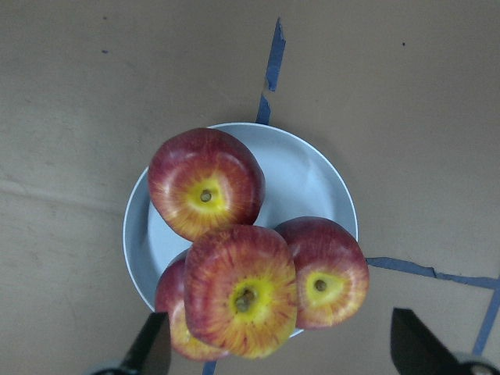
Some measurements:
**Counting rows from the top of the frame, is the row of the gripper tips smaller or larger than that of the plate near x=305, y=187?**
larger

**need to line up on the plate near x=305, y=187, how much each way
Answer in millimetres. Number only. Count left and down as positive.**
-30, -45

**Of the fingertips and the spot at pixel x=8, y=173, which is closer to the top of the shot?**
the spot at pixel x=8, y=173

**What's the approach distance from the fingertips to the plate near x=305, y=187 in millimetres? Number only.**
136

